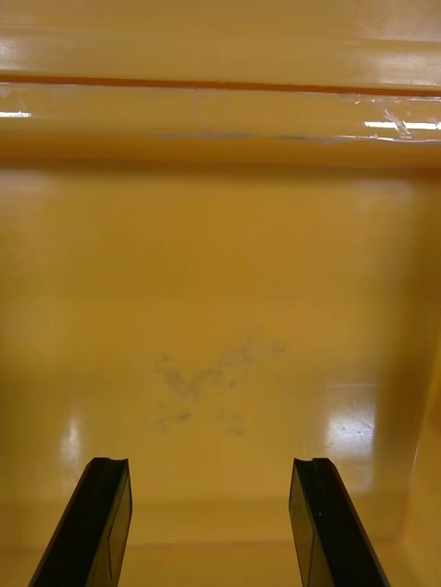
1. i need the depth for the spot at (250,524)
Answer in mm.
259 millimetres
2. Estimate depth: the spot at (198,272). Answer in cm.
20.9 centimetres
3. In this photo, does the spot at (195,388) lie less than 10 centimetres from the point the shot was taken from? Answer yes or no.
no
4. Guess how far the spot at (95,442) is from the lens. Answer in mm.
236 millimetres
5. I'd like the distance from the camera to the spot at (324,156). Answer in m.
0.177 metres
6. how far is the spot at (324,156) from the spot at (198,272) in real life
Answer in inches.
3.5 inches
